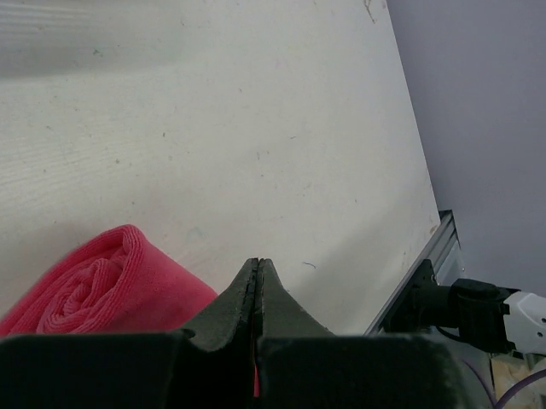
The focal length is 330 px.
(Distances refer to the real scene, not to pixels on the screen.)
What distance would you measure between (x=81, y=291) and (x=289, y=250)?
215 mm

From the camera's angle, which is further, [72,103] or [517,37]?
[517,37]

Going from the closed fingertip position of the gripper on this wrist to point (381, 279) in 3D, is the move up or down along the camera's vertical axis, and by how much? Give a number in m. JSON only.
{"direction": "down", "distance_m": 0.082}

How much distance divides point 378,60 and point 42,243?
1.827ft

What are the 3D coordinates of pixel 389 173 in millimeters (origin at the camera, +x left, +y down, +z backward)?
(-184, -56, -551)

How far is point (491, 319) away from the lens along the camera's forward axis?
0.431m

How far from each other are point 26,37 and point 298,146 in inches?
10.05

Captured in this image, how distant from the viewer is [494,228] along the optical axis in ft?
2.311

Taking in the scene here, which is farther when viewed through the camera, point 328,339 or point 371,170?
point 371,170

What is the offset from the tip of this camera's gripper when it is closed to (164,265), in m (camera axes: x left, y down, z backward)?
(0.053, 0.007, -0.029)

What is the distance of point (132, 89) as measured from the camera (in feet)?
0.806

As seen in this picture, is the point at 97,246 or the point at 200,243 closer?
the point at 97,246

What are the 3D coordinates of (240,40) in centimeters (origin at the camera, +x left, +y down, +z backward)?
(3.9, -16.8, -33.3)

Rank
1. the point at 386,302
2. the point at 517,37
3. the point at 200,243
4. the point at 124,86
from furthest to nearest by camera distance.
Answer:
the point at 517,37 → the point at 386,302 → the point at 200,243 → the point at 124,86

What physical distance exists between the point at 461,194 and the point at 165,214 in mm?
673

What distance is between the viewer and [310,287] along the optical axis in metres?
0.372

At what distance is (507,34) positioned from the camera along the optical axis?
0.574m

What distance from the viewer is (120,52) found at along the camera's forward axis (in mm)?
242

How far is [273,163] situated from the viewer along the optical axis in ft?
1.143

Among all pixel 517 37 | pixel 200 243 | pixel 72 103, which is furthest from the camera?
pixel 517 37

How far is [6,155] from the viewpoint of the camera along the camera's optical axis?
0.188 m

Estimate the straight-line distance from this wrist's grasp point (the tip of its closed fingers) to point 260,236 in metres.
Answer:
0.177

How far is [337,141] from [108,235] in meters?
0.327

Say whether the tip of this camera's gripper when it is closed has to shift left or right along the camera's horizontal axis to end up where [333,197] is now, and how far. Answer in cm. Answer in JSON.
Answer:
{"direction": "right", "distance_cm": 7.9}

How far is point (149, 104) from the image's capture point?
25.5 centimetres

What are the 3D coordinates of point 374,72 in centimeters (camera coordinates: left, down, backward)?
(-16.1, -22.5, -55.3)

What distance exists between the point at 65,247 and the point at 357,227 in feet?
1.143
